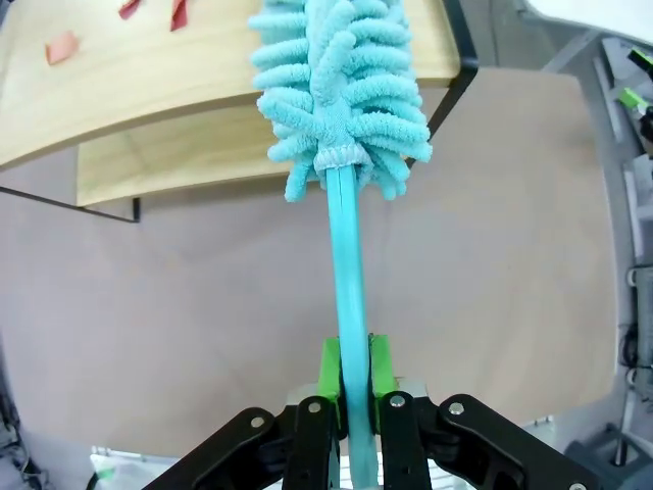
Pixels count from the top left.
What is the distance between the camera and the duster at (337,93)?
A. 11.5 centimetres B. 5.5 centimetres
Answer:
A
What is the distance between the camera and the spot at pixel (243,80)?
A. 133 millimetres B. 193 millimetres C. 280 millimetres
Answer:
B
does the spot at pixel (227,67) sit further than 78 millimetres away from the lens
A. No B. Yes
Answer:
B
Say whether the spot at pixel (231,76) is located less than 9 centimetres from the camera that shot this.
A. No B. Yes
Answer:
A
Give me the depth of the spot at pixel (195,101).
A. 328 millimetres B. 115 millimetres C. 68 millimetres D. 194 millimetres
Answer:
D
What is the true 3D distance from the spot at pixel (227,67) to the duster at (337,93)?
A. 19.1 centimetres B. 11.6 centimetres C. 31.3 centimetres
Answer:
B
